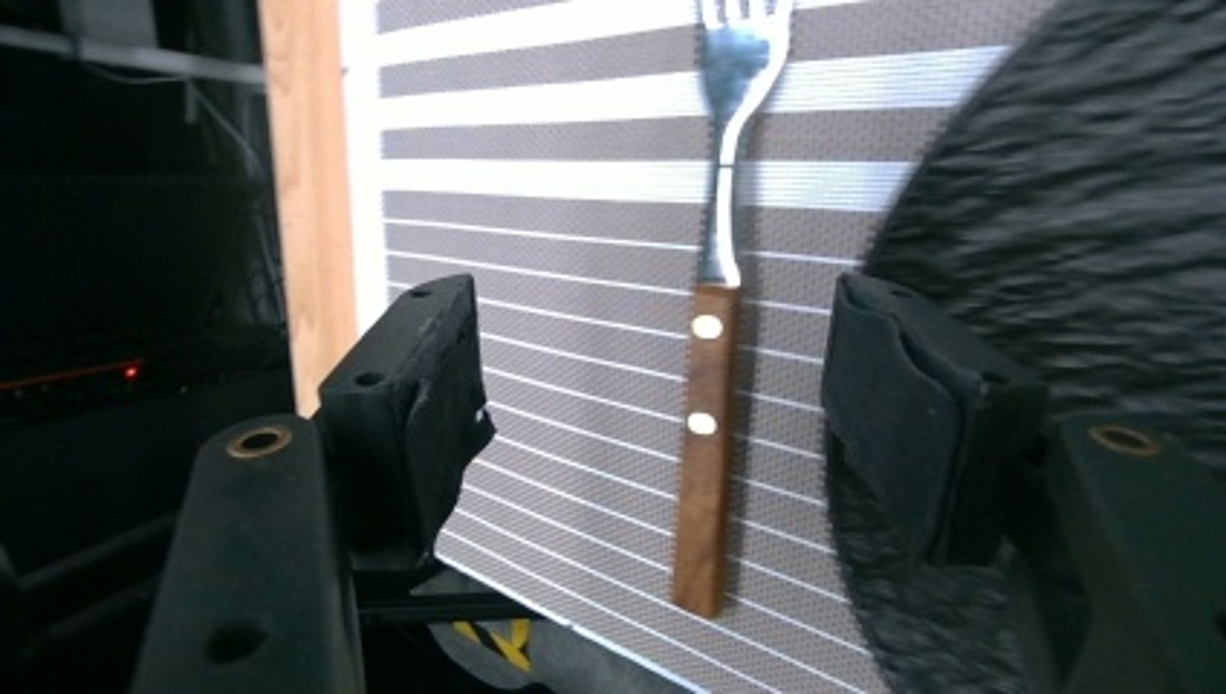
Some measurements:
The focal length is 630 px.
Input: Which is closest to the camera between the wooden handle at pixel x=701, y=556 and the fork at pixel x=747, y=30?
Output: fork
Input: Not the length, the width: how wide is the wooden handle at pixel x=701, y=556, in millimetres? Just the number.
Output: 13
